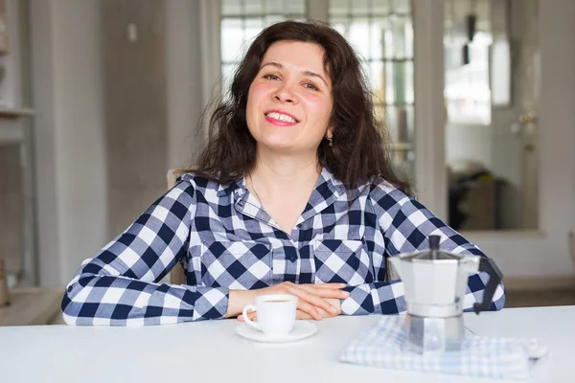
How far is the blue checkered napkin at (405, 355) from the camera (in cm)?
100.2
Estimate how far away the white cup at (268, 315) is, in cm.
114.0
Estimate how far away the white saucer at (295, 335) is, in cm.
116.7
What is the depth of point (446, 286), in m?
1.007
